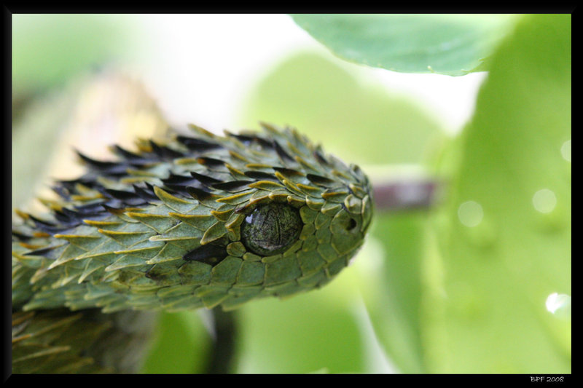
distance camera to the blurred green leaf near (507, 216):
6 cm.
